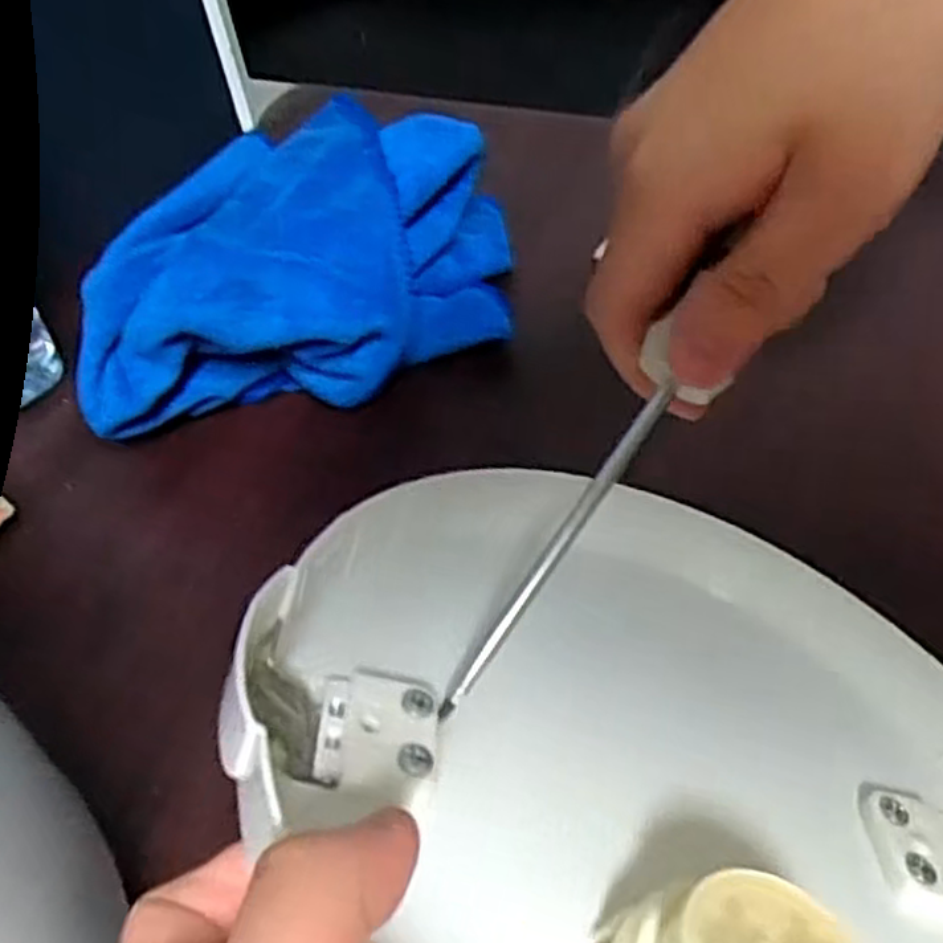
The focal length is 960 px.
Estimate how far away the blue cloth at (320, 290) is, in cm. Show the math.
Edges: (89, 270), (510, 268)
Actual span ≈ 18.8 cm
Span in pixels = √((510 - 89)² + (270 - 268)²) = 421 px
Distance = focal length × actual span / span in pixels = 960 × 18.8 / 421 = 42.9 cm
